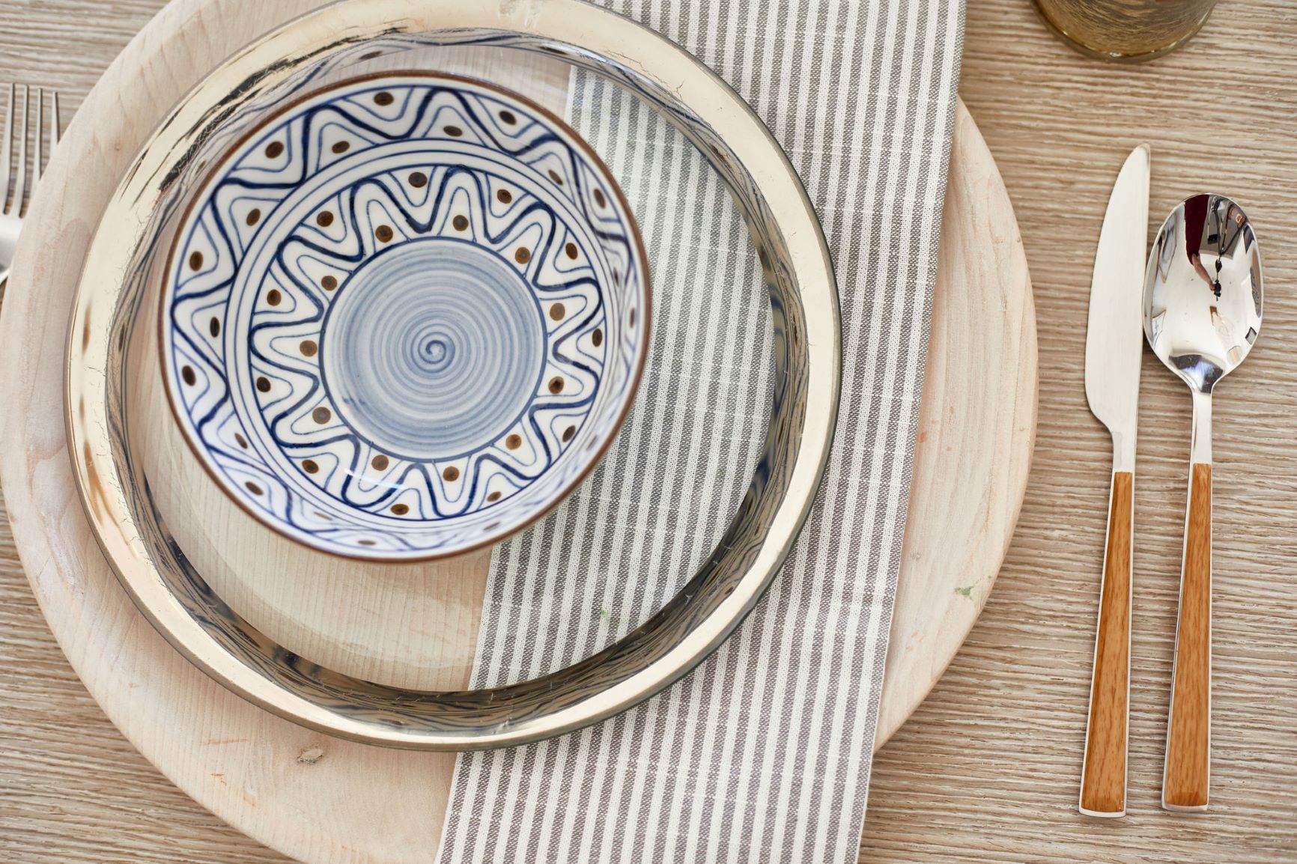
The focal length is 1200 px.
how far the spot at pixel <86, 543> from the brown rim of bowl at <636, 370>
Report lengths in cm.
18.5 cm
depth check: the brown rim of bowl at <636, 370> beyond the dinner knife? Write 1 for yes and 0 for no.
0
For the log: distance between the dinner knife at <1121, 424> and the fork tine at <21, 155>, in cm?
40.8 cm
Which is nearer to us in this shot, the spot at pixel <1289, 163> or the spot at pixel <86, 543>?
the spot at pixel <86, 543>
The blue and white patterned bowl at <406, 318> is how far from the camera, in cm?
39.5 cm
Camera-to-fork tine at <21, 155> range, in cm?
44.0 cm
